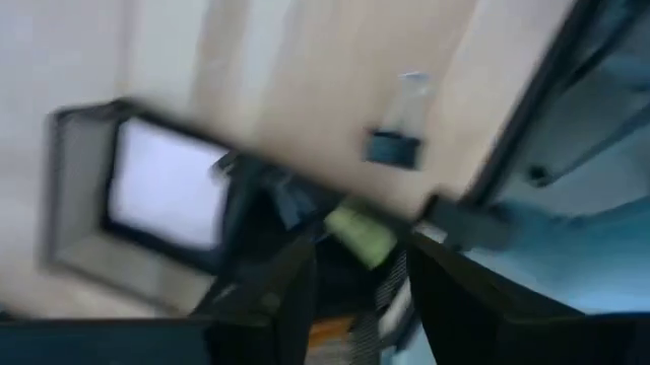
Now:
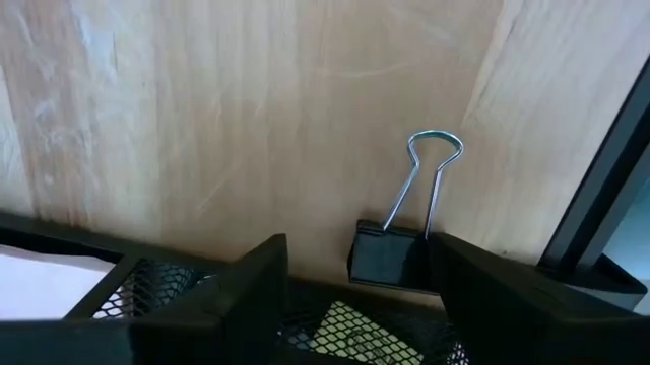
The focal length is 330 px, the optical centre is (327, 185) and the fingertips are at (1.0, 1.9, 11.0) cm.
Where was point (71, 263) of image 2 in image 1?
[202, 146]
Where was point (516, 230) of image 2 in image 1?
[450, 175]
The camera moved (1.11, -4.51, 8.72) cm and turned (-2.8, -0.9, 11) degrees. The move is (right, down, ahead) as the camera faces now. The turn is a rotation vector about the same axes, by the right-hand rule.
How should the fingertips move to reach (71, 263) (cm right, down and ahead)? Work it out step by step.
In image 1: (202, 146)
Lens distortion: small
With the camera's turn undone = (202, 146) rotated by (2.8, 0.9, -11) degrees = (201, 154)
Disparity in x = 201 - 71 = 130 px
Pixels from centre = 201 - 327 = -126 px
Depth = (focal length * move right - pixels from centre * move ahead) / disparity = (330 * 1.11 - (-126) * 8.72) / 130 = (366.3 - (-1098.72)) / 130 = 1465.02 / 130 = 11.3 cm
Right of the camera = (x - centre x) * depth / focal length = (71 - 327) * 11.3 / 330 = -8.8 cm
Down from the camera = (y - centre y) * depth / focal length = (263 - 185) * 11.3 / 330 = 2.7 cm
From the fingertips = (right, down, depth) - fingertips = (-8.8, 2.7, 11.3) - (1.0, 1.9, 11.0) = (-9.8, 0.8, 0.3) cm
Is that point where the fingertips would close? no
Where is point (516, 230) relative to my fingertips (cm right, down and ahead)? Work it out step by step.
In image 1: (450, 175)
Lens distortion: small
With the camera's turn undone = (450, 175) rotated by (2.8, 0.9, -11) degrees = (451, 135)
Disparity in y = 135 - 230 = -95 px
Pixels from centre = 135 - 185 = -50 px
Depth = (focal length * move down - pixels from centre * move ahead) / disparity = (330 * (-4.51) - (-50) * 8.72) / (-95) = (-1488.3 - (-436)) / (-95) = -1052.3 / (-95) = 11.1 cm
Right of the camera = (x - centre x) * depth / focal length = (516 - 327) * 11.1 / 330 = 6.4 cm
Down from the camera = (y - centre y) * depth / focal length = (230 - 185) * 11.1 / 330 = 1.5 cm
From the fingertips = (right, down, depth) - fingertips = (6.4, 1.5, 11.1) - (1.0, 1.9, 11.0) = (5.4, -0.4, 0.1) cm
Is that point where the fingertips would close? no
